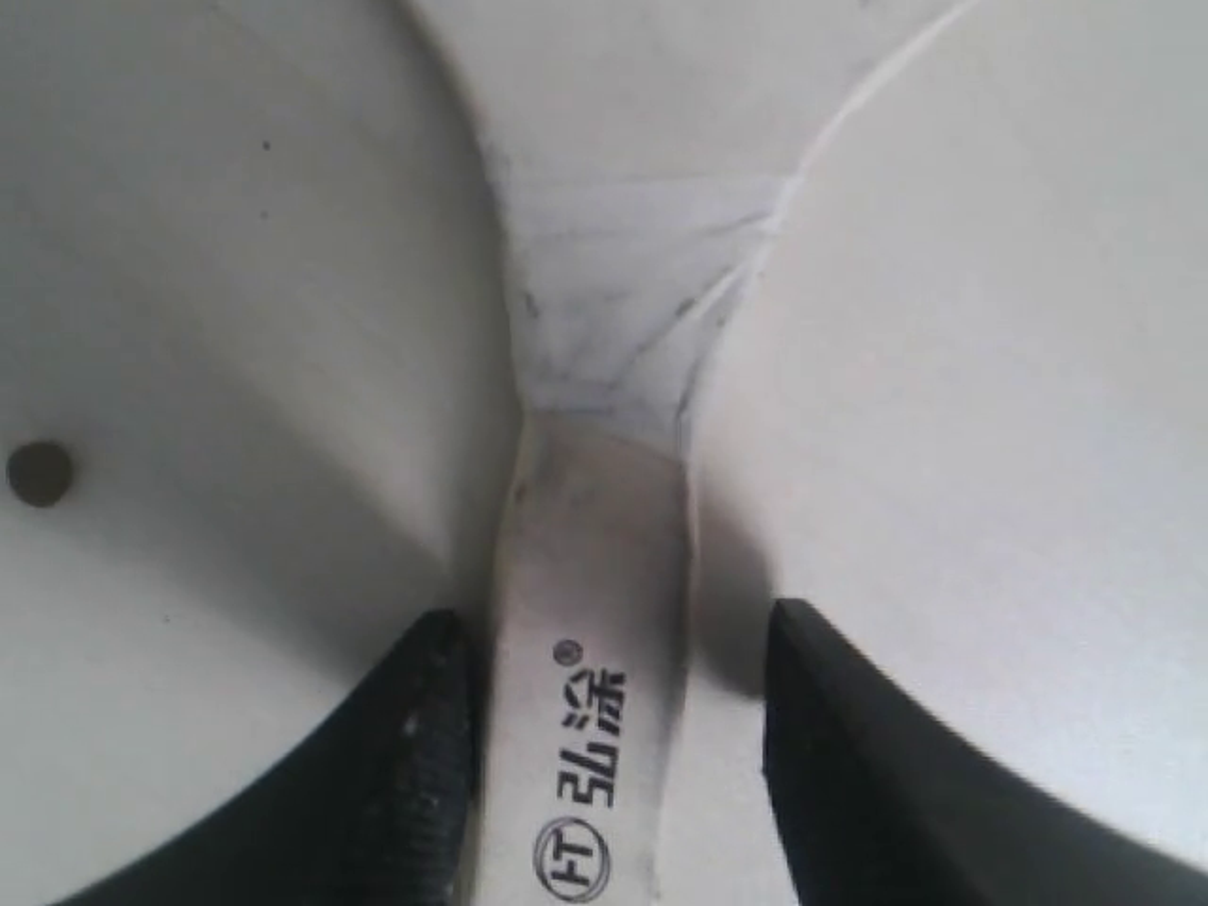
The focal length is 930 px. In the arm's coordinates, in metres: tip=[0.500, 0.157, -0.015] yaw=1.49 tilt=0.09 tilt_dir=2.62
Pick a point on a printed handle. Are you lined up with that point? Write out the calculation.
Printed handle: pixel (595, 642)
Where the gripper would land: (612, 677)
Error right in the picture ≈ -0.003 m
Error up in the picture ≈ 0.008 m
Picture right, in the arm's axes = (cos(yaw), sin(yaw)) = (cos(1.49), sin(1.49)) = (0.081, 0.997)
Picture up, in the arm's axes = (-sin(yaw), cos(yaw)) = (-0.997, 0.081)
Move = error right × picture right + error up × picture up = -0.003 × (0.081, 0.997) + 0.008 × (-0.997, 0.081) = (-0.008, -0.002) m
New position = tip + move = (0.500, 0.157) + (-0.008, -0.002) = (0.492, 0.155) m
Length of the move = √((-0.008)² + (-0.002)²) = 0.008 m
Lined up (within 0.02 m)? 0.008 < 0.02, so yes
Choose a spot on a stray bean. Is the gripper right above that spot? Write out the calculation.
Stray bean: pixel (40, 474)
Where the gripper would land: (612, 677)
Error right in the picture ≈ -0.069 m
Error up in the picture ≈ 0.026 m
Picture right, in the arm's axes = (cos(yaw), sin(yaw)) = (cos(1.49), sin(1.49)) = (0.081, 0.997)
Picture up, in the arm's axes = (-sin(yaw), cos(yaw)) = (-0.997, 0.081)
Move = error right × picture right + error up × picture up = -0.069 × (0.081, 0.997) + 0.026 × (-0.997, 0.081) = (-0.032, -0.067) m
New position = tip + move = (0.500, 0.157) + (-0.032, -0.067) = (0.468, 0.090) m
Length of the move = √((-0.032)² + (-0.067)²) = 0.074 m
Lined up (within 0.02 m)? 0.074 ≥ 0.02, so no
